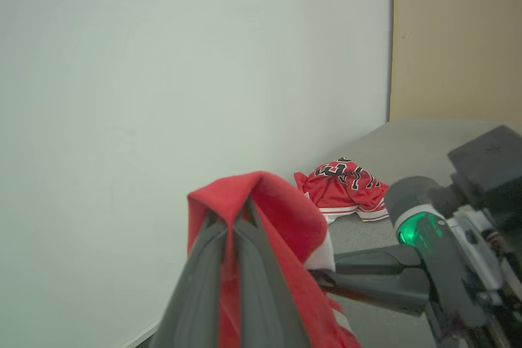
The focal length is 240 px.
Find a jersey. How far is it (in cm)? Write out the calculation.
Location: (344, 185)
Edges: (340, 158), (342, 215)
Span in the image = √((342 − 340)² + (215 − 158)²) = 57 px
Physical span ≈ 12.2 cm
Distance from the camera = focal length × physical span / span in the image = 240 × 12.2 / 57 = 51.4 cm
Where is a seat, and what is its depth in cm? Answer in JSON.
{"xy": [416, 145], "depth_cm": 78.7}
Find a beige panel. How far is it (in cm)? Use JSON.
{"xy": [460, 58], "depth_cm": 92.0}
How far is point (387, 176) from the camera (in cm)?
61.9
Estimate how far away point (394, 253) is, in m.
0.169
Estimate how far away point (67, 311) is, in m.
0.511
